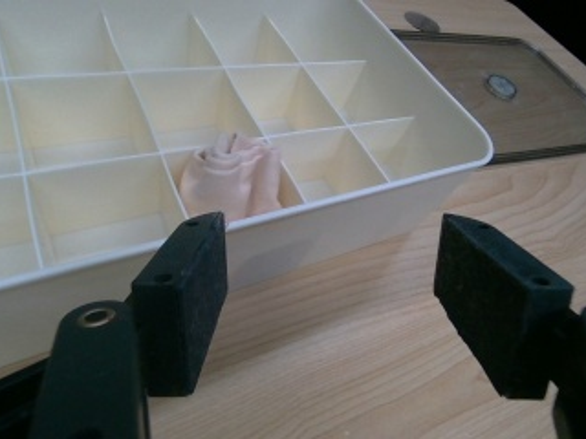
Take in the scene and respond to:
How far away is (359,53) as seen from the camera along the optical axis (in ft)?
0.999

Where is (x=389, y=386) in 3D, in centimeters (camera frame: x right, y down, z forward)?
(5.0, 8.8, 20.8)

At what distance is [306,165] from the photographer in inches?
10.18

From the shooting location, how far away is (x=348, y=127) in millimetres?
245

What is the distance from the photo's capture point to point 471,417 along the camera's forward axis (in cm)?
21.1

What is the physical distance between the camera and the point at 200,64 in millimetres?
286

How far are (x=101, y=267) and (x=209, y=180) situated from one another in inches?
2.65

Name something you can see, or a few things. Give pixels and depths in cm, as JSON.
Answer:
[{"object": "rolled cloth", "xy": [233, 172], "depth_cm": 18.7}]

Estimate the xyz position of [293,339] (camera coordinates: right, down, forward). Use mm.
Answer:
(0, 63, 209)

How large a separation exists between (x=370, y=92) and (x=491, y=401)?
0.726ft

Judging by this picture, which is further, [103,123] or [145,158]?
[103,123]

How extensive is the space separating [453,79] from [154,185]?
35.3 cm

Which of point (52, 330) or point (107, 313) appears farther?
point (52, 330)

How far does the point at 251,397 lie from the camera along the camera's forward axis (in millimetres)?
187

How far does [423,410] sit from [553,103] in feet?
1.378

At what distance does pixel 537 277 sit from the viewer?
7.0 cm

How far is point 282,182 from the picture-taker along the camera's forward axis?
21.0 cm

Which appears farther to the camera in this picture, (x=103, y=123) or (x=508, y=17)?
(x=508, y=17)
